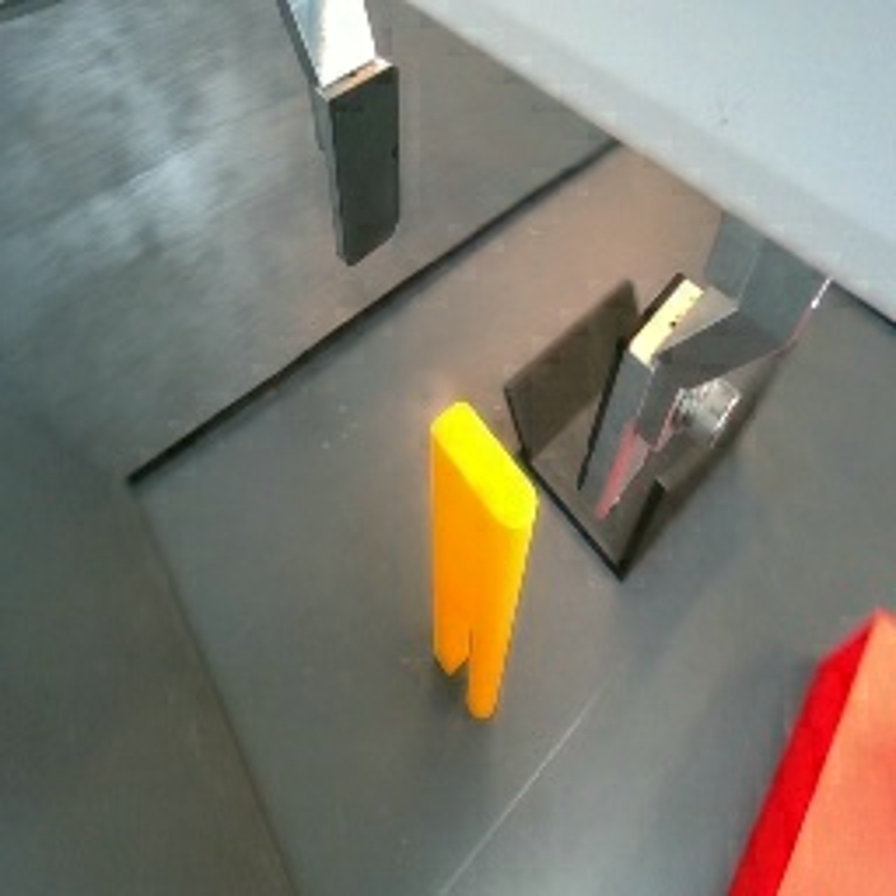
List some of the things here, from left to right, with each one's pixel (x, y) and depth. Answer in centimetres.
- yellow plastic block: [481, 505]; 16.9 cm
- black plastic holder: [558, 404]; 35.6 cm
- red block: [827, 824]; 21.8 cm

